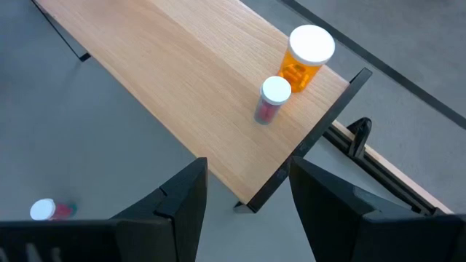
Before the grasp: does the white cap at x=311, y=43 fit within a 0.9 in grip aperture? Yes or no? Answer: no
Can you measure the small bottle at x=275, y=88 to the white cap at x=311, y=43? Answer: 2.4 in
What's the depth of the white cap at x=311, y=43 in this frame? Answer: 8.9 in
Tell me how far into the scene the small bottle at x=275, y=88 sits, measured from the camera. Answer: 8.4 in
